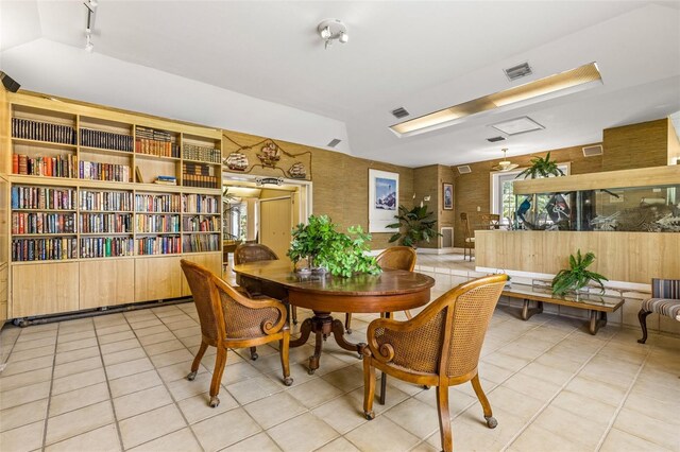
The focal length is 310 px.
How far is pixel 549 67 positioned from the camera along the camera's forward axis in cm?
385

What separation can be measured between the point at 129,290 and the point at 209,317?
292cm

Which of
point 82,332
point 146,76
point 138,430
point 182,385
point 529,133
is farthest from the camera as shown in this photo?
point 529,133

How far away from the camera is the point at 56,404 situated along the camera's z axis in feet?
6.73

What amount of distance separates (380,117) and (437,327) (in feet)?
16.3

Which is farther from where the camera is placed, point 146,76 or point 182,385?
point 146,76

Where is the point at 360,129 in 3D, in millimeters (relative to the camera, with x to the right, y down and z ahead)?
(433, -2011, 6473)

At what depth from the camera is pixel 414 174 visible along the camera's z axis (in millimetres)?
9492

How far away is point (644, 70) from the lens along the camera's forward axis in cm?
372

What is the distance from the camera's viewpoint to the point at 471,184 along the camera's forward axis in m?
9.03

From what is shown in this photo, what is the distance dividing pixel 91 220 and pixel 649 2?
262 inches

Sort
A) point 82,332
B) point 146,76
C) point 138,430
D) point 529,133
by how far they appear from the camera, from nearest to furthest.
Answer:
1. point 138,430
2. point 82,332
3. point 146,76
4. point 529,133

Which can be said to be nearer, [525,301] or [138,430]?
[138,430]

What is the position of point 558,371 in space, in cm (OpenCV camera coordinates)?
(179, 120, 254)

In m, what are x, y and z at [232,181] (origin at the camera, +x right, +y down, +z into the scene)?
(-2.21, -0.90, 6.33)

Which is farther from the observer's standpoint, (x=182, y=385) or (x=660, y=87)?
(x=660, y=87)

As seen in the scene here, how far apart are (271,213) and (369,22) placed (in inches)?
239

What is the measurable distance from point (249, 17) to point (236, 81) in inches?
57.6

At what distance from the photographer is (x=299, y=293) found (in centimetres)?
218

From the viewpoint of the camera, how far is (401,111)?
5520 mm

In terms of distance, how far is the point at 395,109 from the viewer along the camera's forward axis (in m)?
5.48

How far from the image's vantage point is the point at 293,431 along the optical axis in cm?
178

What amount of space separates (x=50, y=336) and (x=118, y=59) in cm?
334
